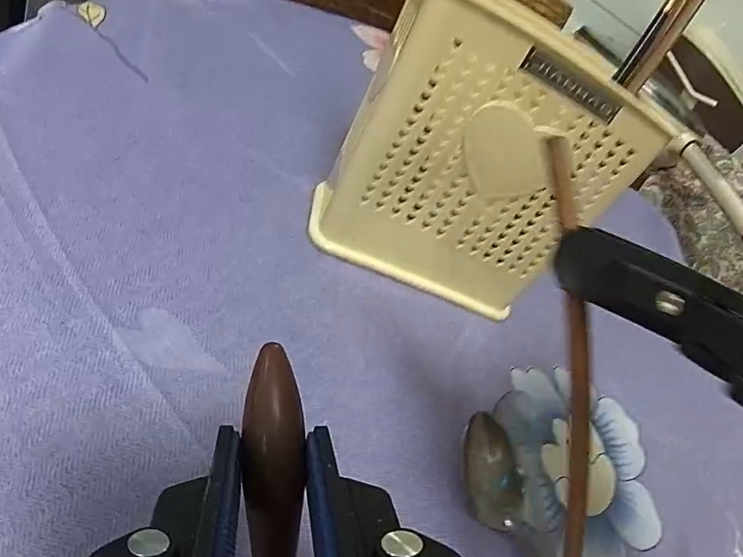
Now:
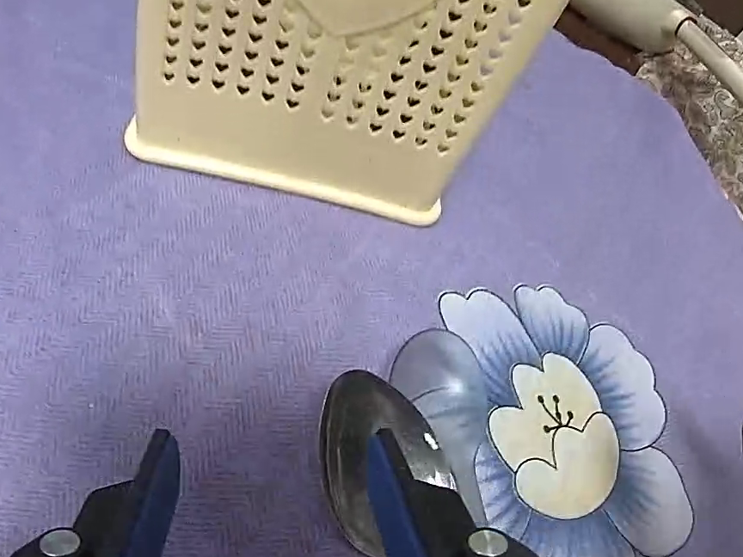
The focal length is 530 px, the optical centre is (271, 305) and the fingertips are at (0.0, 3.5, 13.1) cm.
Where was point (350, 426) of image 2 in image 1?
[473, 450]
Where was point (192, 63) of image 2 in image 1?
[383, 194]
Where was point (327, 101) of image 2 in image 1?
[462, 235]
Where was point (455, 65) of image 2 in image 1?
[546, 224]
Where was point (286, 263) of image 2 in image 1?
[424, 340]
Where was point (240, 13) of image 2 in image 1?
[428, 170]
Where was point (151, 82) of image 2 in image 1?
[350, 201]
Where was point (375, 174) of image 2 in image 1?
[476, 283]
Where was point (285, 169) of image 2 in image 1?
[419, 272]
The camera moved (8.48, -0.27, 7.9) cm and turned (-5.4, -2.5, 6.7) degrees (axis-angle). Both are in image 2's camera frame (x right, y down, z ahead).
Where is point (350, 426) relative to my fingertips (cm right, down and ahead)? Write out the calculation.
In image 1: (473, 450)
Lens distortion: too large to triangulate
Depth by eye ≈ 13.4 cm
Right of the camera = (x − centre x) × depth ÷ focal length = (350 − 271) × 13.4 ÷ 530 = 2.0 cm
Down from the camera = (y − centre y) × depth ÷ focal length = (426 − 305) × 13.4 ÷ 530 = 3.1 cm
From the fingertips = (right, down, depth) − fingertips = (2.0, 3.1, 13.4) − (0.0, 3.5, 13.1) = (2.0, -0.4, 0.3) cm
Between the fingers? maybe
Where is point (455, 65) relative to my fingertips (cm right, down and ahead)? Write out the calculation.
In image 1: (546, 224)
Lens distortion: too large to triangulate
Depth by eye ≈ 15.3 cm
Right of the camera ≈ 6.0 cm
Down from the camera ≈ -7.9 cm
From the fingertips = (right, down, depth) − fingertips = (6.0, -7.9, 15.3) − (0.0, 3.5, 13.1) = (6.0, -11.4, 2.2) cm
Between the fingers? no
